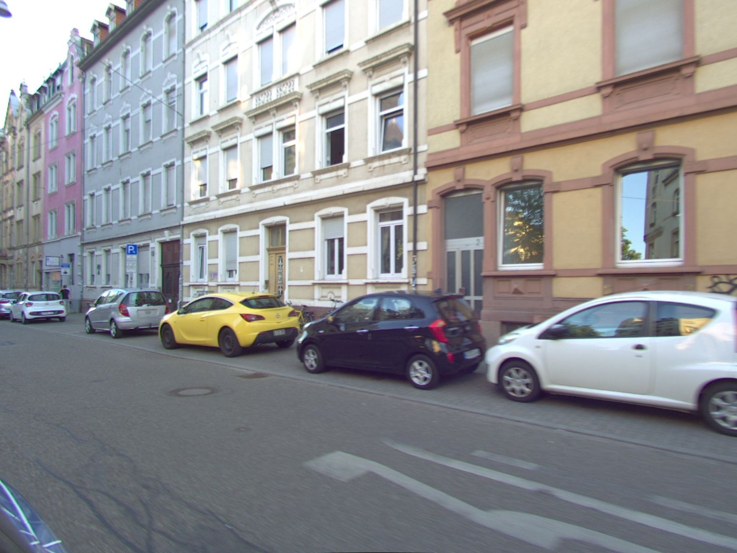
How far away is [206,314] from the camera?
11146 millimetres

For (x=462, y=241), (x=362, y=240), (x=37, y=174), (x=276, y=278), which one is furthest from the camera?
(x=37, y=174)

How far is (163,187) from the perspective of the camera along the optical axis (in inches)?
896

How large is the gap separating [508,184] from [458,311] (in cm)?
456

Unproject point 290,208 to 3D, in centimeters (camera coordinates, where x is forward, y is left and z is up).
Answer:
(1616, 273, 233)

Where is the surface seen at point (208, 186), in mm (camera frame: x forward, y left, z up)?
(19902, 6839, 3761)

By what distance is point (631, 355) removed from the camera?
5214 mm

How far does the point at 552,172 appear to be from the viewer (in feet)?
33.0

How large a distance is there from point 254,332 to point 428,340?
4.76m

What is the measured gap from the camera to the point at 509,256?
11.7 metres

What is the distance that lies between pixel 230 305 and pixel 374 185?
17.4 ft

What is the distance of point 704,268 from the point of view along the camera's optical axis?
8.12m

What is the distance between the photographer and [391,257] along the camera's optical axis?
13387mm

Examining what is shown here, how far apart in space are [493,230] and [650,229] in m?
5.11

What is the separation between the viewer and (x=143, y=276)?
25166 millimetres

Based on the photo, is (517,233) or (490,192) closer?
(490,192)

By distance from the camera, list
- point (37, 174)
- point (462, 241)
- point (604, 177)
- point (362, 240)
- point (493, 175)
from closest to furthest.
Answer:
point (604, 177), point (493, 175), point (462, 241), point (362, 240), point (37, 174)

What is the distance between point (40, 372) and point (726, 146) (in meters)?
13.0

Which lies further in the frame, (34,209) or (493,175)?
(34,209)

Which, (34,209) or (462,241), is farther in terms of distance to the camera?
(34,209)

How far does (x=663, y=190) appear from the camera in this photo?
12111 millimetres

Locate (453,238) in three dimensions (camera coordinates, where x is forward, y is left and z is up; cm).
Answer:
(1197, -223, 95)

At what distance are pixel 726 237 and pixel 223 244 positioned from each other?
54.8ft
